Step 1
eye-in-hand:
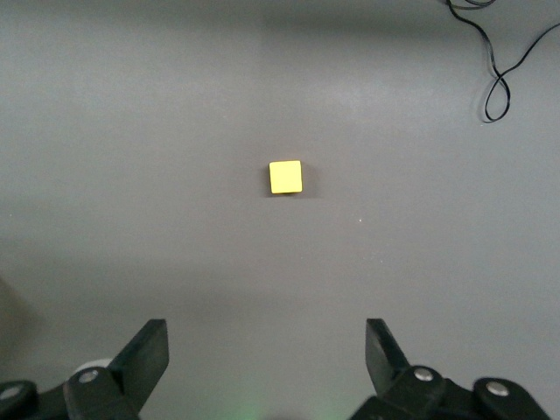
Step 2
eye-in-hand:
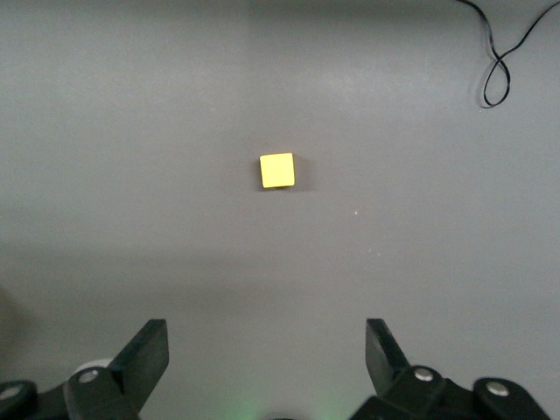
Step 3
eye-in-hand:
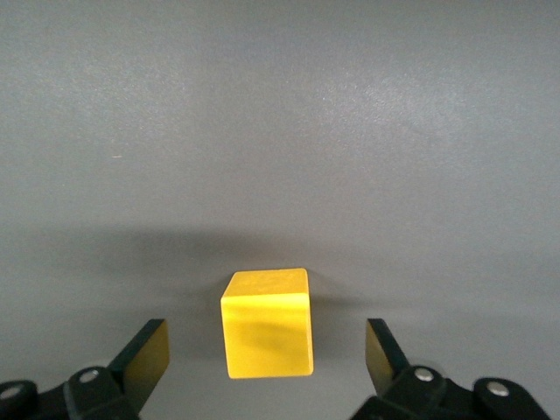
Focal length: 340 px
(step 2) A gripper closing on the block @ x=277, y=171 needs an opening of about 5.2 centimeters.
